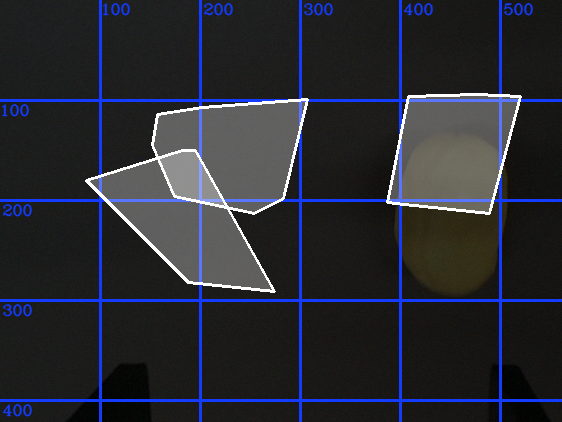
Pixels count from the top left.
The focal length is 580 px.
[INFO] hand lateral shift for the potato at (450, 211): 57 mm right
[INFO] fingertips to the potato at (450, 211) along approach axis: 128 mm
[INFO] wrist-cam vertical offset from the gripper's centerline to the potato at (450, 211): 38 mm up
